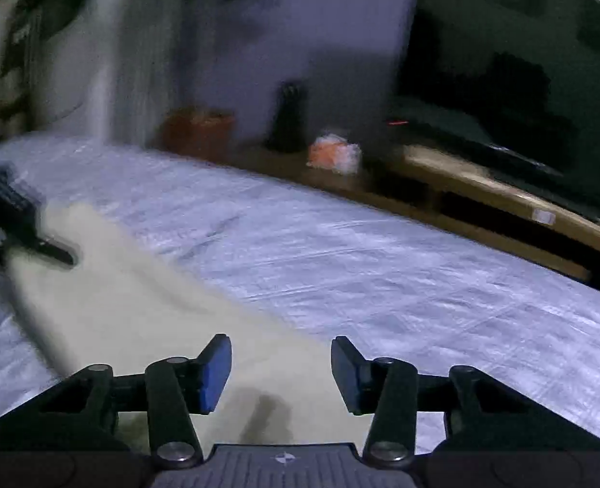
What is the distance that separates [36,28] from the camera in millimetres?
807

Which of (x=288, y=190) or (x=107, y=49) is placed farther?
(x=107, y=49)

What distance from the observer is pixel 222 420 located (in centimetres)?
16.3

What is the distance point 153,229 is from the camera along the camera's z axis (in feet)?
1.229

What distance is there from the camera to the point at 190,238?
370 mm

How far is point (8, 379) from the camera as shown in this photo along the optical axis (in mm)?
176

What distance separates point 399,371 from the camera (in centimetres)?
9.0

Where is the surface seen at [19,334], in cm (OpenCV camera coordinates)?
(-21.8, 6.7, 21.1)

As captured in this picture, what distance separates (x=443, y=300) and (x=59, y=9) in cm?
135.3

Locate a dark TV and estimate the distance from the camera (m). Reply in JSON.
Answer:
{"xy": [541, 96], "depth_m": 0.737}

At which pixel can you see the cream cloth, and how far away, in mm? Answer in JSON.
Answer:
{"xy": [170, 319], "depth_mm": 225}

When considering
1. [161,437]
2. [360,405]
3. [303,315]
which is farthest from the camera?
[303,315]

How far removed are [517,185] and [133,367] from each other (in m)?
1.024

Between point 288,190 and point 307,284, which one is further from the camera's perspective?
point 288,190

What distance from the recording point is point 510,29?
2.261 feet

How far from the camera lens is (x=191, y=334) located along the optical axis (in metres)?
0.213

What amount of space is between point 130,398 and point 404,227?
46.5 centimetres

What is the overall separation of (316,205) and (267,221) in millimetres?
99

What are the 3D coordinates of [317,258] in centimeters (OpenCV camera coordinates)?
(1.9, 1.6, 37.9)

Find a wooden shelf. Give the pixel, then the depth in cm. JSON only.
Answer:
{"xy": [478, 184], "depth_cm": 85.6}
